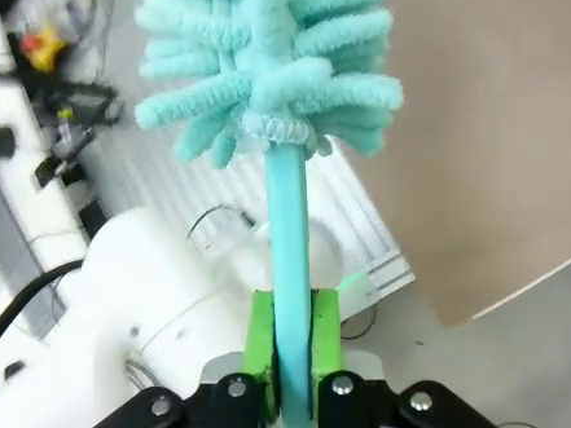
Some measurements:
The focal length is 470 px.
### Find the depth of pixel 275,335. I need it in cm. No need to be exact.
12 cm

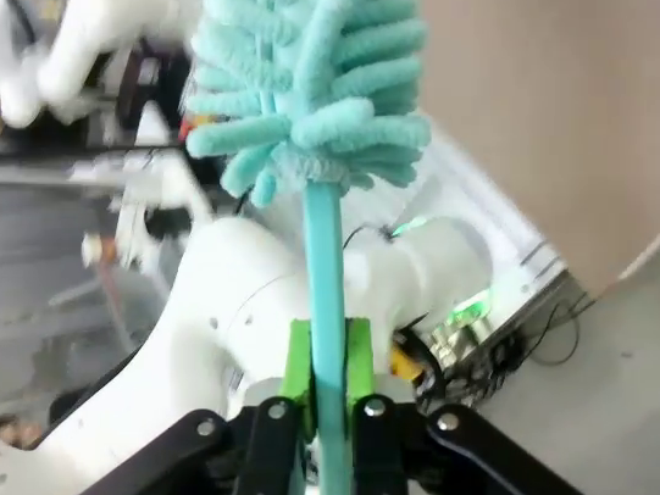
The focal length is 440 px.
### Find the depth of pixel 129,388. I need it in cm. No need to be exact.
36 cm

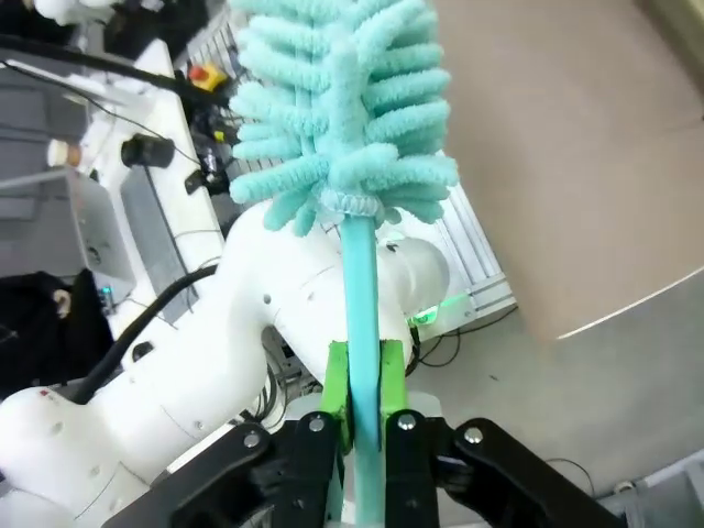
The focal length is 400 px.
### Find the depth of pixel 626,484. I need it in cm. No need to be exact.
111 cm

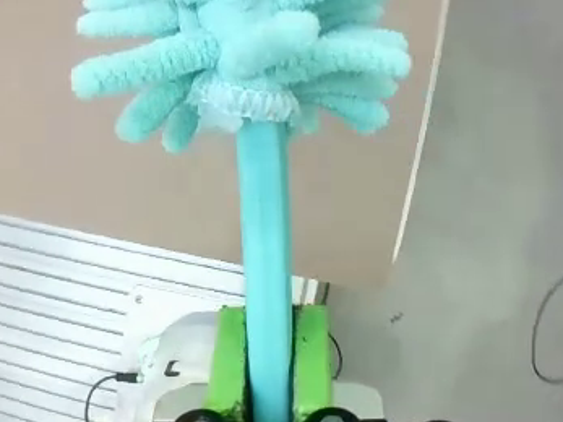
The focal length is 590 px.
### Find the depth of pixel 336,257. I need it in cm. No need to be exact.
61 cm

